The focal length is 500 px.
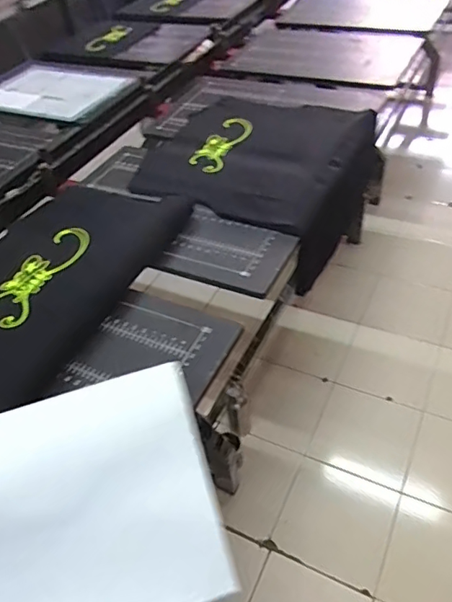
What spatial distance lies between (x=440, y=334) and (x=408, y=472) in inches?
25.42

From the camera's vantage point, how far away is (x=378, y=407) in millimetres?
1770

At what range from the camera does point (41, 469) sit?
0.644 meters

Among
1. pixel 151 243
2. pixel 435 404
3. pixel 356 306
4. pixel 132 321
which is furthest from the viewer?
pixel 356 306

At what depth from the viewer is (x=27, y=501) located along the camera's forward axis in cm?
62.7

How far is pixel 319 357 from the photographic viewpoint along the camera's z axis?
190.2 centimetres

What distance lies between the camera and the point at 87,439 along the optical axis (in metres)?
0.664

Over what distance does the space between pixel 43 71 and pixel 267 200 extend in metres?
1.341

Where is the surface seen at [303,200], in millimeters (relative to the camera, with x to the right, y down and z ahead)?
(177, -228, 1146)

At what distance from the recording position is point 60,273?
100.1cm

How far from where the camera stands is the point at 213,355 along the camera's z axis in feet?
2.794

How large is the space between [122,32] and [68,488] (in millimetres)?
2261

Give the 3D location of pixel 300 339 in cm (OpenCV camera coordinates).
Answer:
(28.1, 14.7, 189.9)

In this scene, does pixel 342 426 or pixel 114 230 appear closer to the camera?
pixel 114 230

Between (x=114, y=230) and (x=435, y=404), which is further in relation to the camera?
(x=435, y=404)

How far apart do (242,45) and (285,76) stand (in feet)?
0.652

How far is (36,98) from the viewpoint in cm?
188.0

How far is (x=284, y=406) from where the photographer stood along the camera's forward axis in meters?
1.821

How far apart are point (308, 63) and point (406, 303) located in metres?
1.022

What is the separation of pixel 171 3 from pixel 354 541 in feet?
8.196

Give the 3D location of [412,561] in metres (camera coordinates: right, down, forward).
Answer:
(0.528, 0.735, 1.414)

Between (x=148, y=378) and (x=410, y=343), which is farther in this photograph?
(x=410, y=343)

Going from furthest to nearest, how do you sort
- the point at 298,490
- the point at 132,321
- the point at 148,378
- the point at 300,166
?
1. the point at 298,490
2. the point at 300,166
3. the point at 132,321
4. the point at 148,378
